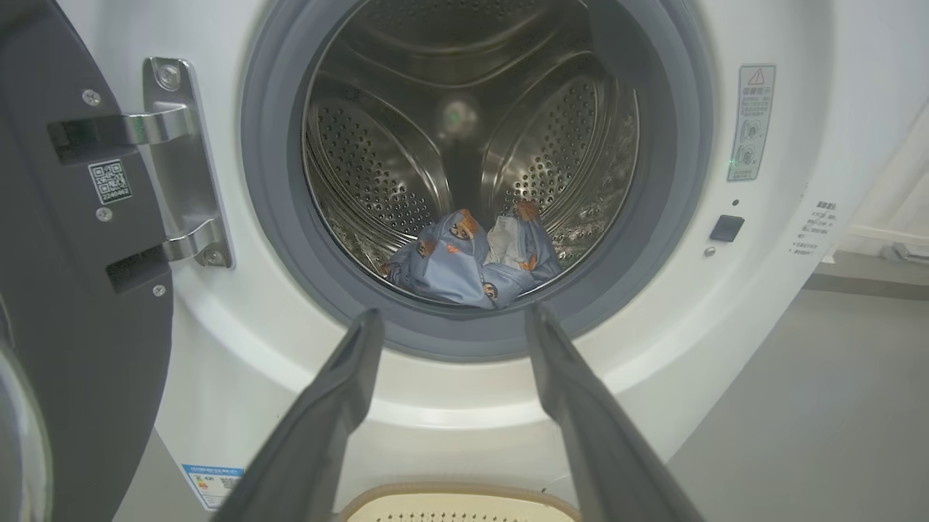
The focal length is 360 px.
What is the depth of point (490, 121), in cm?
51.3
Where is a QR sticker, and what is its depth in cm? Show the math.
Location: (110, 180)
Endpoints: (104, 162), (116, 201)
Span in the image = √((116 - 104)² + (201 - 162)²) = 41 px
True span ≈ 2.0 cm
Distance from the camera = focal length × true span / span in the image = 360 × 2.0 / 41 = 17.6 cm
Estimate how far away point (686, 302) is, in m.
0.310
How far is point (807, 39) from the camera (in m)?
0.198
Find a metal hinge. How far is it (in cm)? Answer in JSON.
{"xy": [184, 159], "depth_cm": 20.4}
